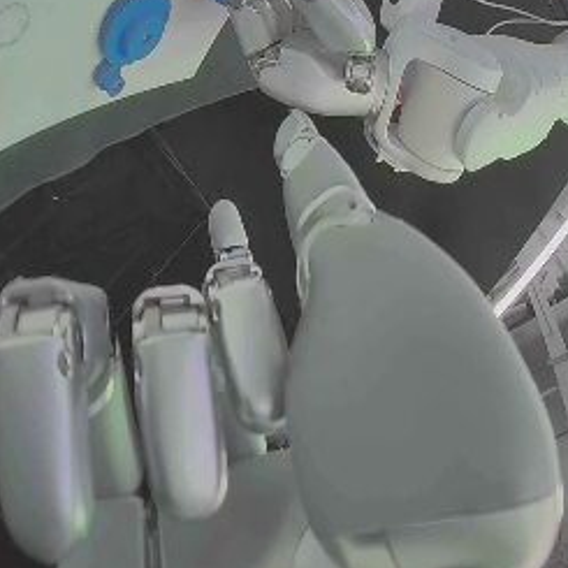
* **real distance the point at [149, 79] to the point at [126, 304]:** 21.2 in
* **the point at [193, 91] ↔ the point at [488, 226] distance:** 44.0 in
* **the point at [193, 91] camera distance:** 15.8 in
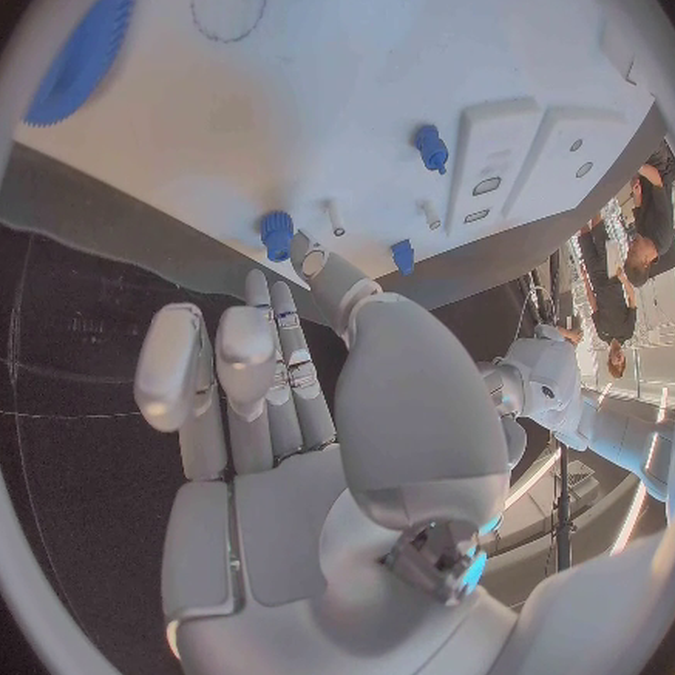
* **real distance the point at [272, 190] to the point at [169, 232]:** 2.9 in
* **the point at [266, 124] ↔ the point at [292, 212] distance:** 2.2 in
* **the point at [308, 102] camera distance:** 2.5 in
